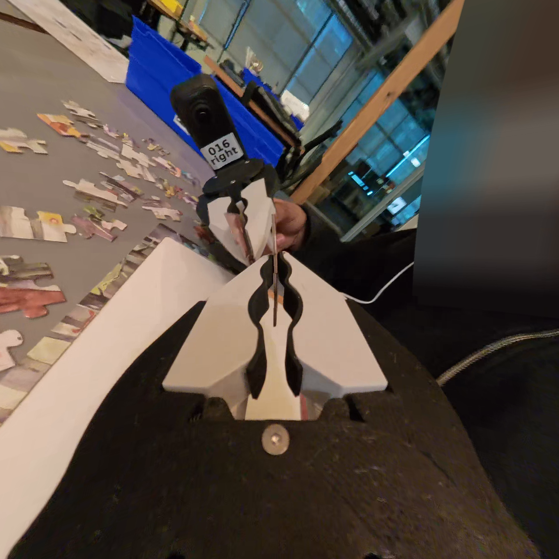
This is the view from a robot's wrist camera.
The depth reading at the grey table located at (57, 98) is 11.3 inches.
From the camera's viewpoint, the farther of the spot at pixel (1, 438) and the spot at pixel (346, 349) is the spot at pixel (1, 438).
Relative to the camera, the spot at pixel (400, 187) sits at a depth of 151.7 inches.
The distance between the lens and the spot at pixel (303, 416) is 8.7 inches.
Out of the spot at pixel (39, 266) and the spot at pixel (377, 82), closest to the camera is the spot at pixel (39, 266).
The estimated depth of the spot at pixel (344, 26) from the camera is 175.7 inches.
